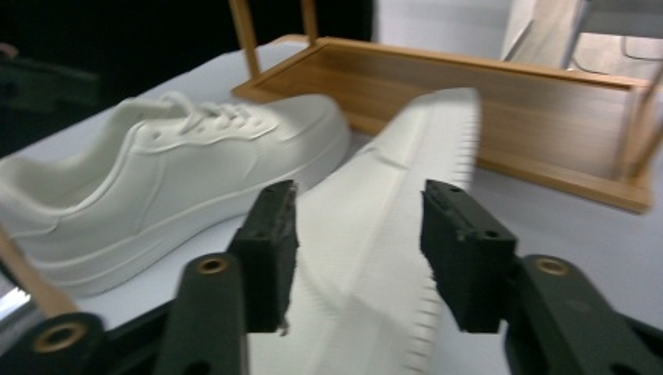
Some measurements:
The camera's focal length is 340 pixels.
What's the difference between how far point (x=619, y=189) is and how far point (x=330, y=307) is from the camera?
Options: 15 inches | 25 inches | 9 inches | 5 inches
5 inches
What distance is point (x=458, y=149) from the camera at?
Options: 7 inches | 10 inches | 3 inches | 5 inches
7 inches
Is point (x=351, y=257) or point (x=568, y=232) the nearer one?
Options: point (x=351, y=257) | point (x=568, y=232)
point (x=351, y=257)
